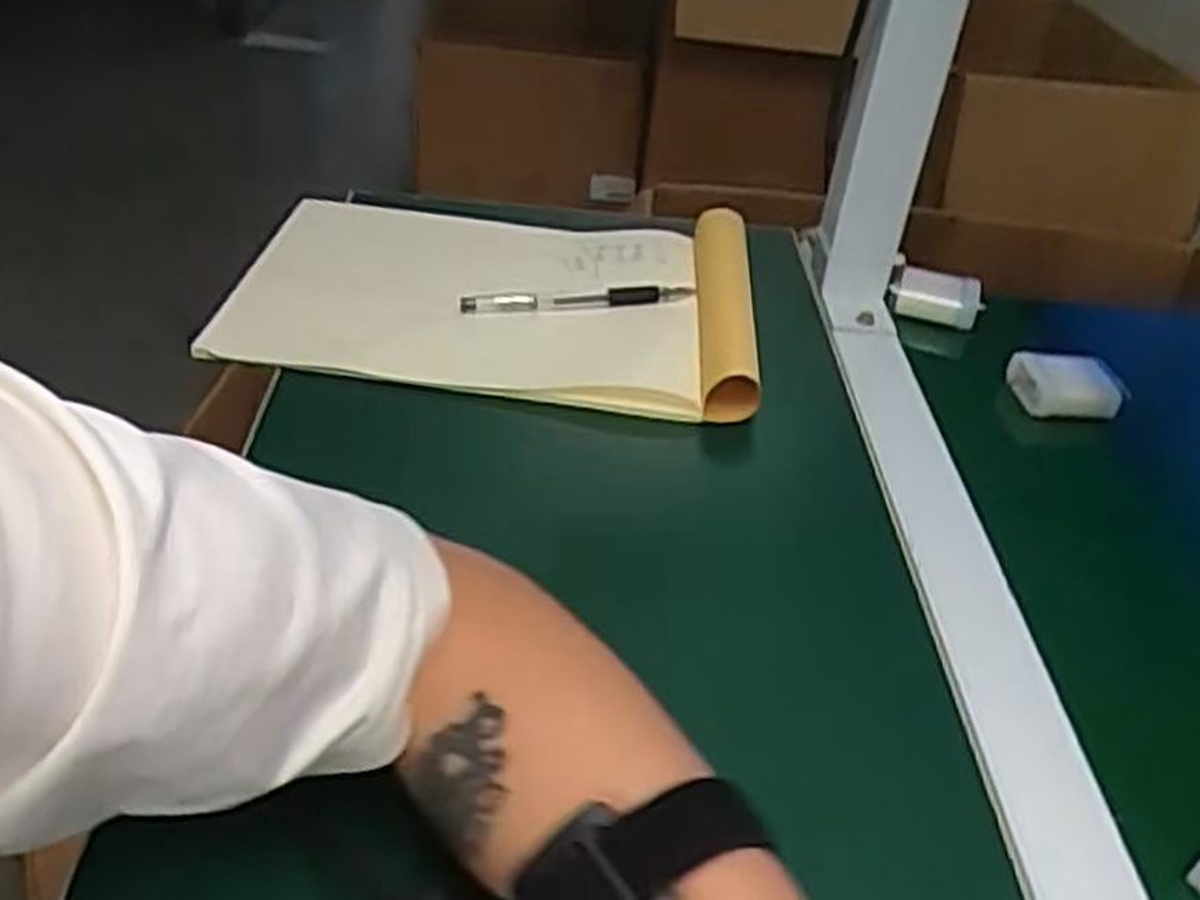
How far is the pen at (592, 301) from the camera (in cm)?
61.1
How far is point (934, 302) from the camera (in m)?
0.644
